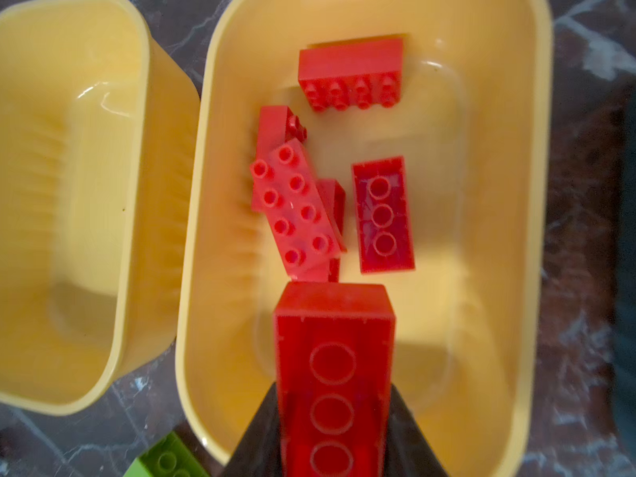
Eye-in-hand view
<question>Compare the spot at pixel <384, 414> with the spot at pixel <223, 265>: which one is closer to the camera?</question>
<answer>spot at pixel <384, 414></answer>
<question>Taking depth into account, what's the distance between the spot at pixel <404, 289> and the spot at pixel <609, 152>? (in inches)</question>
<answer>5.6</answer>
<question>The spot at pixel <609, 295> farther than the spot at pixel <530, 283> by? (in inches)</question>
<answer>1.8</answer>
